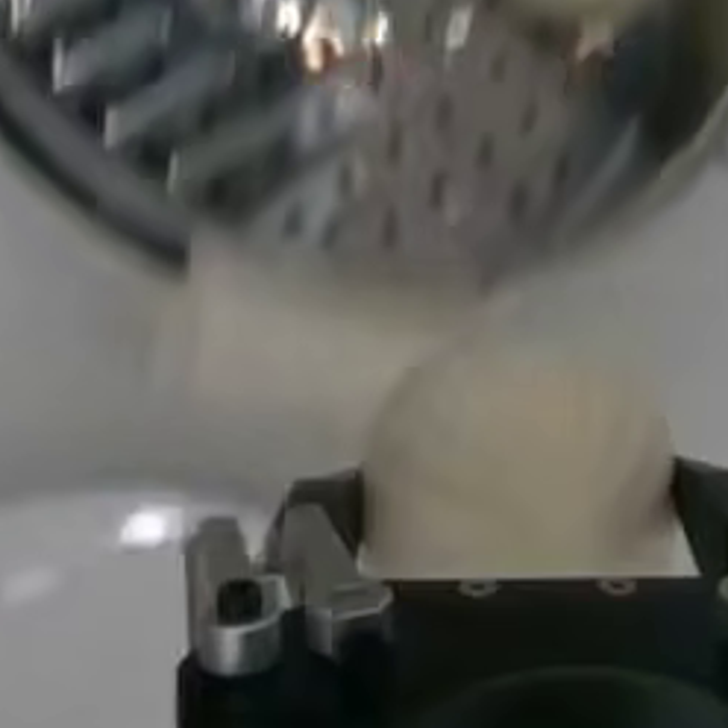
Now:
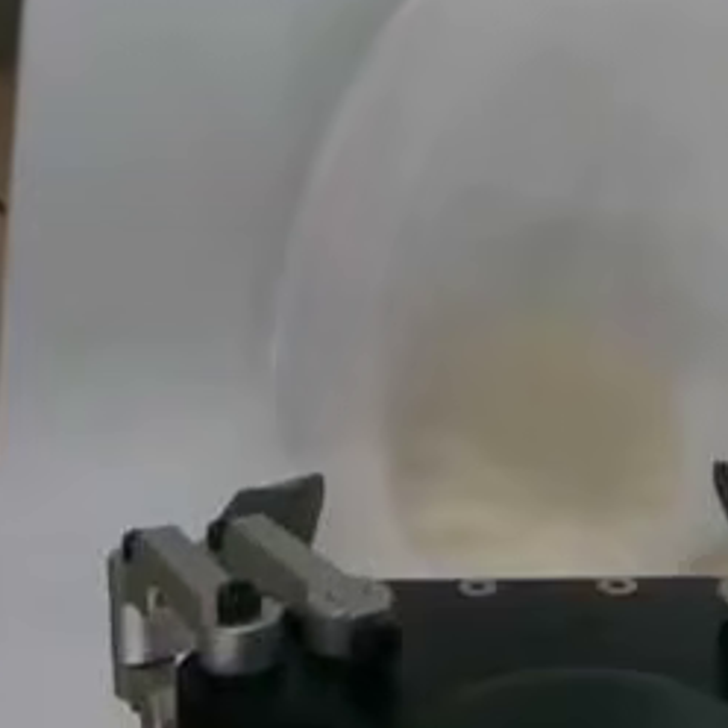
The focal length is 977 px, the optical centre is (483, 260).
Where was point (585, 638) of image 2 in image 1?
on the gripper
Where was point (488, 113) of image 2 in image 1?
out of view
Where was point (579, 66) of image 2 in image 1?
out of view
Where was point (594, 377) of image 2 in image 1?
out of view
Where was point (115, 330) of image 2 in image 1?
out of view
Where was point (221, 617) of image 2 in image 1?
on the gripper
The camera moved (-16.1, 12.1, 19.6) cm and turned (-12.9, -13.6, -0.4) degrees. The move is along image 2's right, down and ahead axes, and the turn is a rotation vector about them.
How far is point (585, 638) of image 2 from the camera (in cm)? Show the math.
Same point in image 1: it moves with the camera, so can't triangulate
Estimated depth ≈ 15.1 cm
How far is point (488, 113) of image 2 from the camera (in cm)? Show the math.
Same point in image 1: out of view, so can't triangulate
Estimated depth ≈ 26.2 cm
